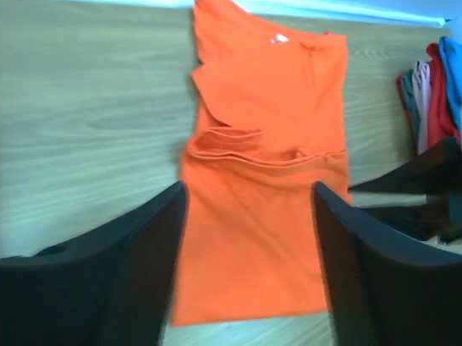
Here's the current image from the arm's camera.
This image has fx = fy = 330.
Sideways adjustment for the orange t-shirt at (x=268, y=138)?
Roughly 1.5 centimeters to the right for the orange t-shirt at (x=268, y=138).
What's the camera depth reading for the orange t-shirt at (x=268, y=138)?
40.8 centimeters or so.
